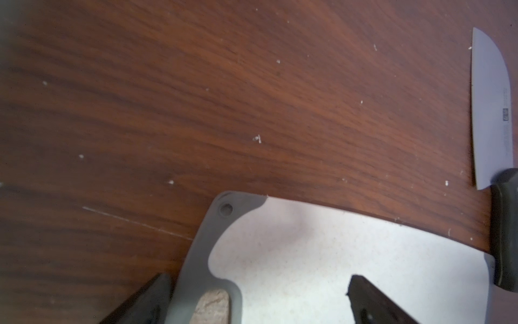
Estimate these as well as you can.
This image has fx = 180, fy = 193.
How far do the arm's fingertips sit from the cutting board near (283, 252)? Answer in a sentence.
I'd put it at 24 millimeters.

